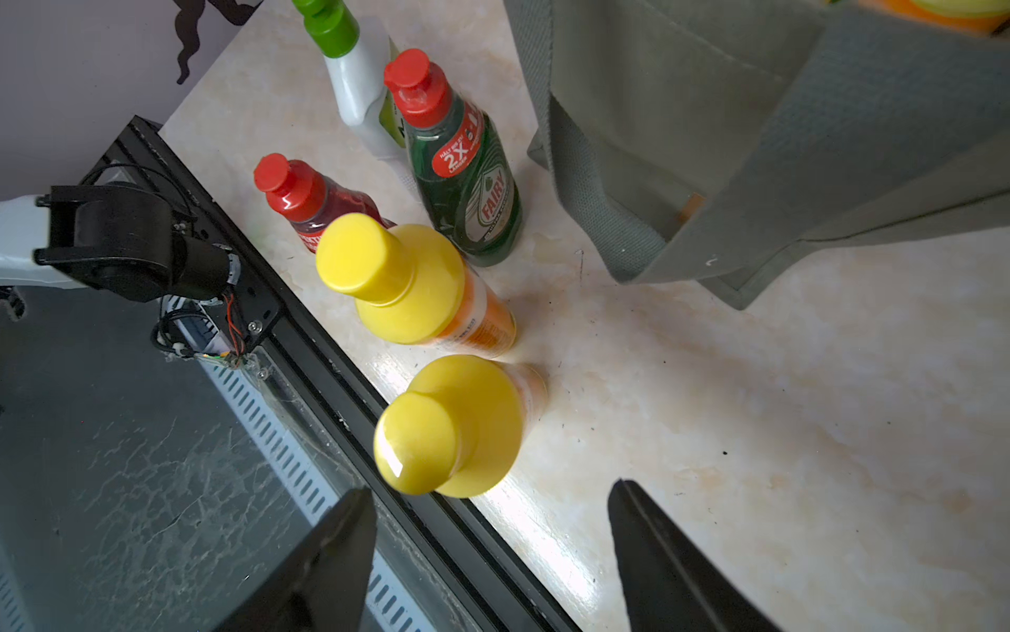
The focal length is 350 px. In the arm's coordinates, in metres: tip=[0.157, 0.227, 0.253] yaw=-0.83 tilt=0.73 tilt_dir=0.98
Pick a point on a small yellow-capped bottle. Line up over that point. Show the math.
Small yellow-capped bottle: pixel (450, 428)
Where the gripper would land: (550, 430)
Error right in the image ~ -0.016 m
Error up in the image ~ 0.017 m
Image right, in the arm's axes = (cos(yaw), sin(yaw)) = (cos(-0.83), sin(-0.83)) = (0.675, -0.738)
Image up, in the arm's axes = (-sin(yaw), cos(yaw)) = (0.738, 0.675)
Move = error right * image right + error up * image up = -0.016 * (0.675, -0.738) + 0.017 * (0.738, 0.675) = (0.002, 0.023) m
New position = tip + move = (0.157, 0.227) + (0.002, 0.023) = (0.159, 0.250) m
Distance to move = sqrt(0.002**2 + 0.023**2) = 0.023 m
Lined up before the move (within 0.02 m)? 0.023 >= 0.02, so no
